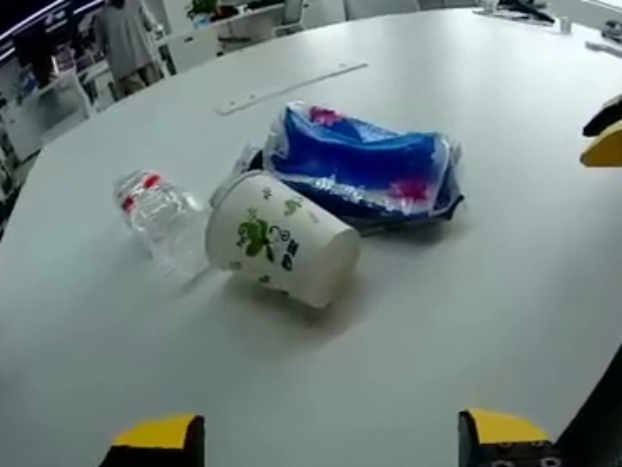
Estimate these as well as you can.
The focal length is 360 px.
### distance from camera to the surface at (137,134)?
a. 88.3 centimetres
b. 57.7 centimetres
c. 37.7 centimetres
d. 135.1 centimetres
b

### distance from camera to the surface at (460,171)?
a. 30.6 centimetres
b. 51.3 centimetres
a

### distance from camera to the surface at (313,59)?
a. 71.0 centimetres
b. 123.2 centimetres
a

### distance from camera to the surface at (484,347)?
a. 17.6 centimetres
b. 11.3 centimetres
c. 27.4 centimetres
a

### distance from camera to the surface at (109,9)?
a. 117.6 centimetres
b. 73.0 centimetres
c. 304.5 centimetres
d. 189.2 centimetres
d

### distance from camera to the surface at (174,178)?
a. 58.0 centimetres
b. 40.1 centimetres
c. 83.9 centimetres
b

